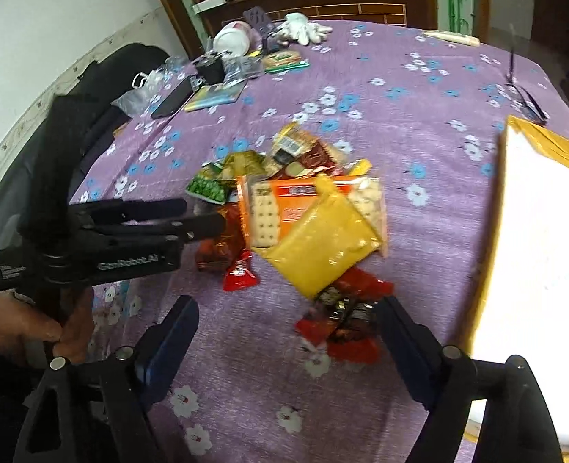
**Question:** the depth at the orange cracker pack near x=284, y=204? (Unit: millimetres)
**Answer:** 206 mm

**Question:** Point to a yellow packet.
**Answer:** x=322, y=247

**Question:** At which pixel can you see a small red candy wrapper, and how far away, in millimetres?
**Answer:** x=343, y=322, 168 mm

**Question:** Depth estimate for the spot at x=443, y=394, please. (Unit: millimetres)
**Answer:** 51 mm

